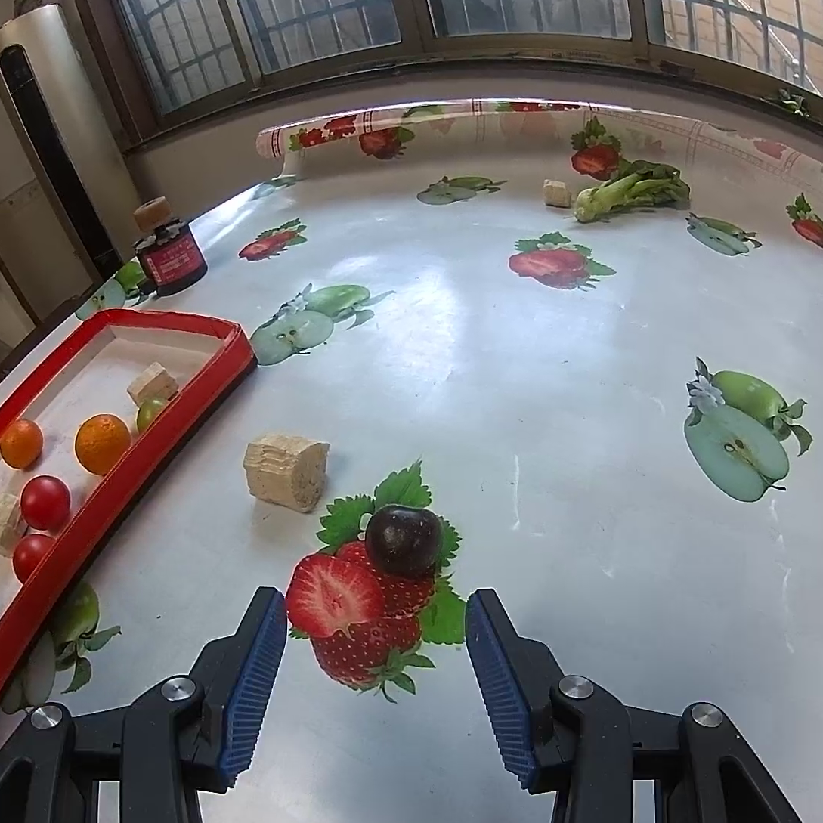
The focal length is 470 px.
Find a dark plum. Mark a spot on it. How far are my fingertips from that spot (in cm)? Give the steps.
Where the fingertips would meet: pixel (376, 607), depth: about 12.9 cm
Dark plum: pixel (403, 539), depth: about 15.7 cm
Ahead = object depth - fingertip depth = 15.7 - 12.9 = 2.8 cm
Right of the fingertips: about 0.9 cm
Down from the fingertips: about -1.6 cm
Distance = sqrt(ahead^2 + right^2 + down^2) = sqrt(2.8^2 + 0.9^2 + (-1.6)^2) = 3.3 cm
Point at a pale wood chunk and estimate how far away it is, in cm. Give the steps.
Position in the image: (286, 468)
Edge pixels: (242, 460), (325, 480)
Size in the image = sqrt((325 - 242)^2 + (480 - 460)^2) = 85 px
True size: about 3.6 cm
Distance from the camera = focal length * true size / size in the image = 470 * 3.6 / 85 = 19.9 cm
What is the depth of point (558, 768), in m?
0.063
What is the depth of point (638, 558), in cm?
15.2
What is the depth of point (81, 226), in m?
1.400
